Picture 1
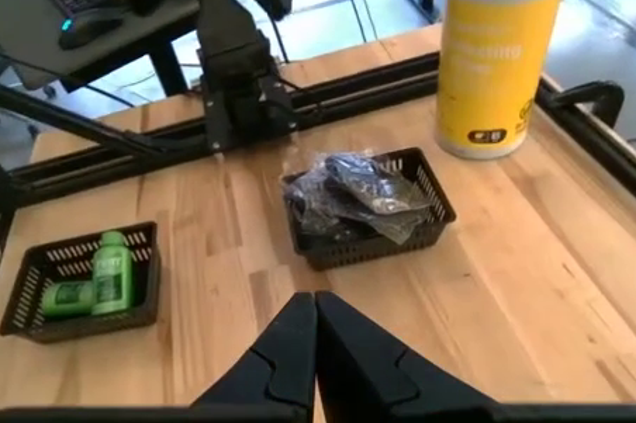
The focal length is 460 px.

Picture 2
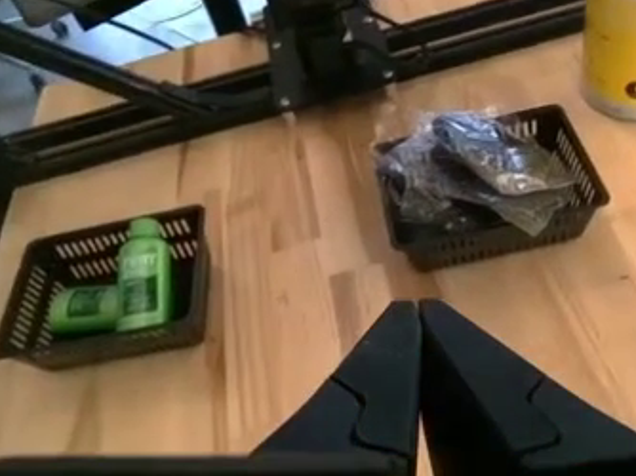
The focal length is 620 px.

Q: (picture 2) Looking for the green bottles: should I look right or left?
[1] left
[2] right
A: 1
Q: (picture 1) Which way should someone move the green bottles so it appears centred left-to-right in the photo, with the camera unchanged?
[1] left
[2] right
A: 2
